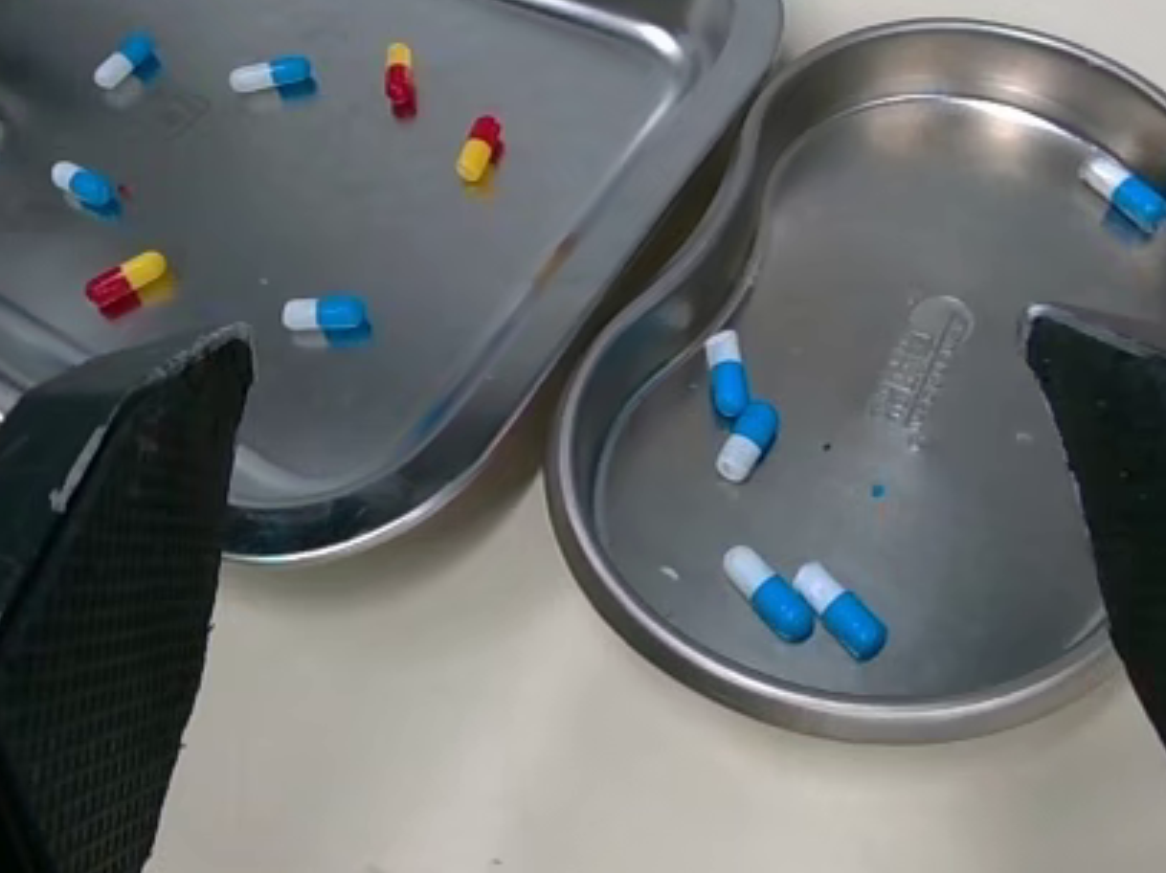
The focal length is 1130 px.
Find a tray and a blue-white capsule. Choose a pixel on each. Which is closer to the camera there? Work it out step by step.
Tray: at (900, 205), depth ≈ 26.4 cm
Blue-white capsule: at (753, 435), depth ≈ 22.5 cm
Comparison: 22.5 < 26.4
Closer to the camera: blue-white capsule
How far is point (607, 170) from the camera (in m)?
0.288
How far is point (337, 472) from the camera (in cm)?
23.8
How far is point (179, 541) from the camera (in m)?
0.082
